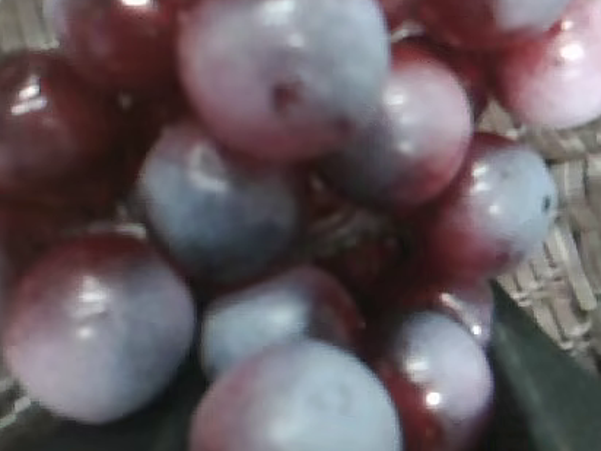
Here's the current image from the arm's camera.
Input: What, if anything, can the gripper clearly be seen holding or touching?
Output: It can't clearly be seen holding or touching anything.
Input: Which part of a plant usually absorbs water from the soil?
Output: The roots
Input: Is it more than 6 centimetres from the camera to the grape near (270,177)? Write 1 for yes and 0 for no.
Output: 1
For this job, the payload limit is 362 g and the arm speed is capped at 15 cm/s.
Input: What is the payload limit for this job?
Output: The payload limit is 362 g.
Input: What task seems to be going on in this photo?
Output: The camera seems to be viewing a bunch of round, reddish fruit up close, but the exact task isn't clear.
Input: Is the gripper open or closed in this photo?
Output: Can't tell from this view
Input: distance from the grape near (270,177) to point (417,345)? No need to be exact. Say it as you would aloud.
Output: Three centimetres
